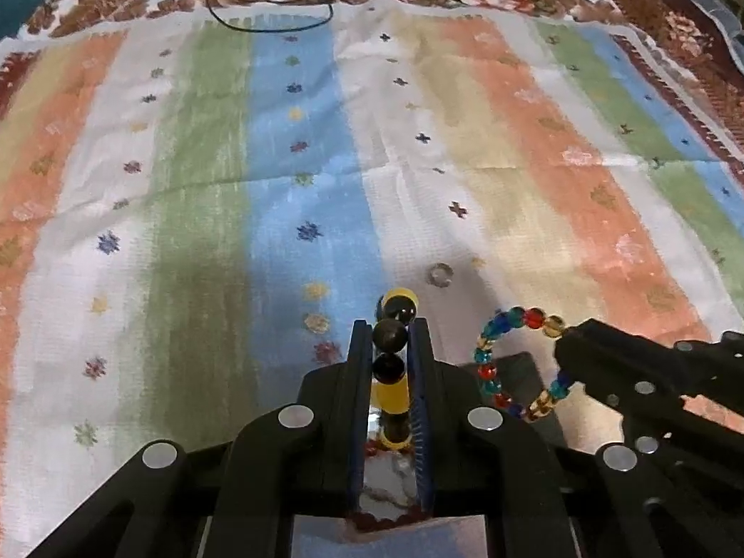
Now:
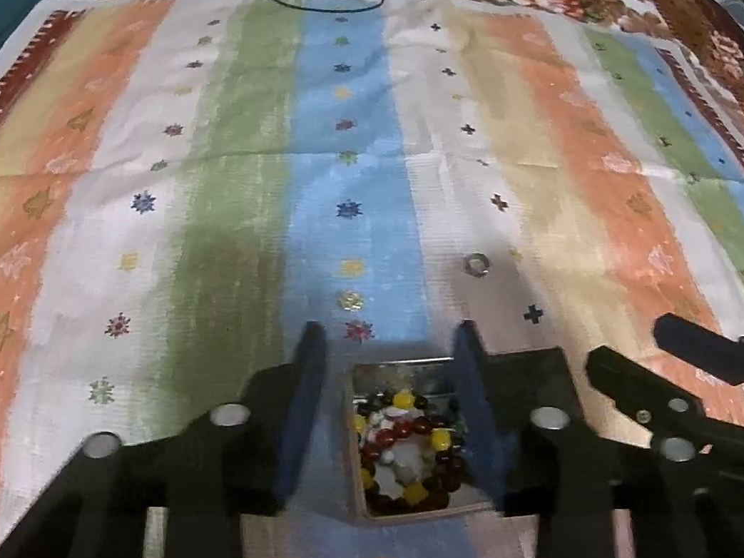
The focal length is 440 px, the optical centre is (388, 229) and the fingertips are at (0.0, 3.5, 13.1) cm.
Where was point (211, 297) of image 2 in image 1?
[182, 333]
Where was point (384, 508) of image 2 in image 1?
[368, 524]
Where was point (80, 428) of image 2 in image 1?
[70, 471]
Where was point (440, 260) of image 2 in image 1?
[402, 273]
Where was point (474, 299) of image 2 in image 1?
[439, 310]
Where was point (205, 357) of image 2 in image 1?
[181, 392]
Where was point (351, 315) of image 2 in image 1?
[319, 338]
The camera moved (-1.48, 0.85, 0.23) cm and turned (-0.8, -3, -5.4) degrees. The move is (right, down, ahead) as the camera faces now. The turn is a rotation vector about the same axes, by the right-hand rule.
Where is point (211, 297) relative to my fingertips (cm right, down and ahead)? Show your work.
In image 1: (182, 333)
Lens distortion: too large to triangulate
Depth by eye ≈ 30.9 cm
Right of the camera ≈ -13.3 cm
Down from the camera ≈ 5.2 cm
From the fingertips = (right, down, depth) - fingertips = (-13.3, 5.2, 30.9) - (0.0, 3.5, 13.1) = (-13.3, 1.7, 17.8) cm
Between the fingers? no
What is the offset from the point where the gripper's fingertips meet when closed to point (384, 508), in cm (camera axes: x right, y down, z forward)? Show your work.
In image 1: (368, 524)
Lens distortion: too large to triangulate
Depth by eye ≈ 23.3 cm
Right of the camera ≈ -0.2 cm
Down from the camera ≈ 17.3 cm
From the fingertips = (right, down, depth) - fingertips = (-0.2, 17.3, 23.3) - (0.0, 3.5, 13.1) = (-0.2, 13.8, 10.2) cm
Between the fingers? no
